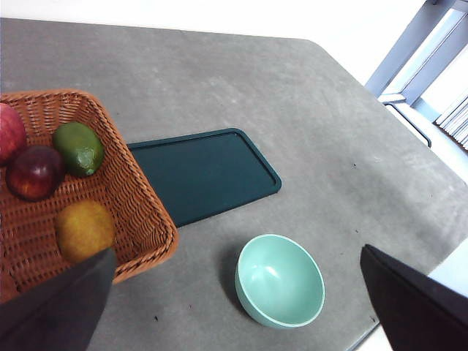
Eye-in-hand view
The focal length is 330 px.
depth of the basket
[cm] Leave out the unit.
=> 40.9
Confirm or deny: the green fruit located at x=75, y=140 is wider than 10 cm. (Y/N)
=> N
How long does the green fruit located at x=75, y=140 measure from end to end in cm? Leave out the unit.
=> 7.5
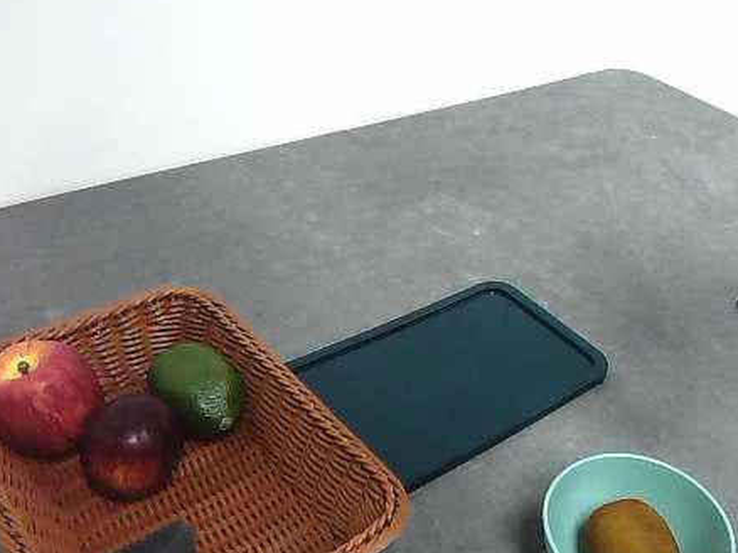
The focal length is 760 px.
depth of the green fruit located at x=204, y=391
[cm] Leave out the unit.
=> 52.2
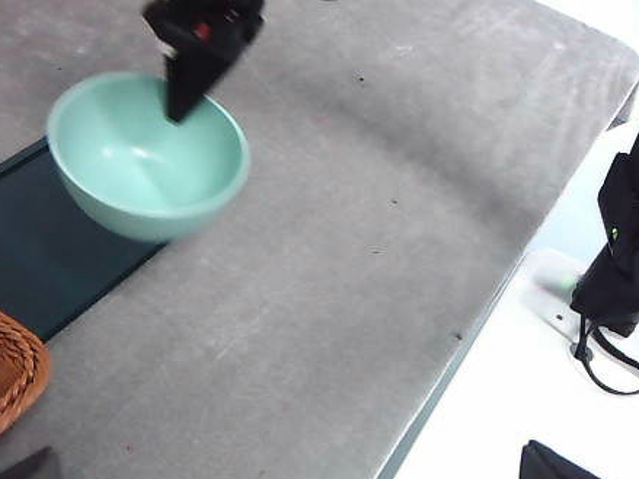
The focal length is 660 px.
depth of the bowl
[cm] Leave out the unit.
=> 55.5
